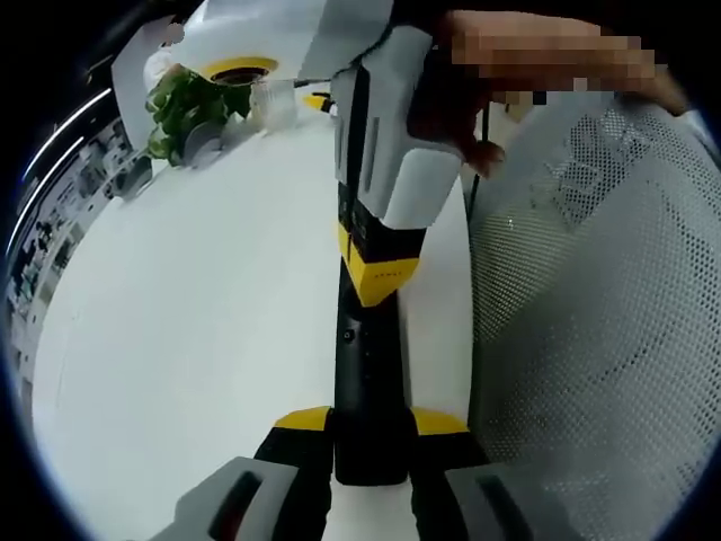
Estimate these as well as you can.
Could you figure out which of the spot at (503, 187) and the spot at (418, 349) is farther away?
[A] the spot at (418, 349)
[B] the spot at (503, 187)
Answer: B
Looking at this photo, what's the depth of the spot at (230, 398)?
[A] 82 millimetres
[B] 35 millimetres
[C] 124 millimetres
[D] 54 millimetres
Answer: C
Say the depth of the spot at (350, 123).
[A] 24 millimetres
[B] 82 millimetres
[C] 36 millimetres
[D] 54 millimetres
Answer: B
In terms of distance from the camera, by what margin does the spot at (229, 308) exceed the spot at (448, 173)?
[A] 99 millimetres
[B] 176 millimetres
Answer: A
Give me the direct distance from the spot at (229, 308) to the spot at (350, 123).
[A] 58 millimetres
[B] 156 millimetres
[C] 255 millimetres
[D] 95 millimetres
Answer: B
